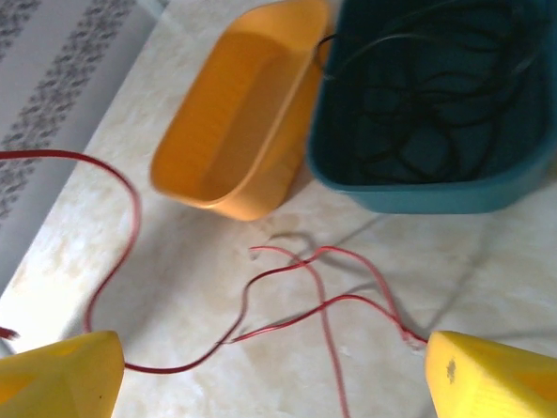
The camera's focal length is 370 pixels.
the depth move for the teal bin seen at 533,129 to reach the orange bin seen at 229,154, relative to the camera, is farther
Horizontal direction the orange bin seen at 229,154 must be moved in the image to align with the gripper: right.
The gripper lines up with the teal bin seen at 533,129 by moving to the right.
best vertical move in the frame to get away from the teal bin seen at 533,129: down
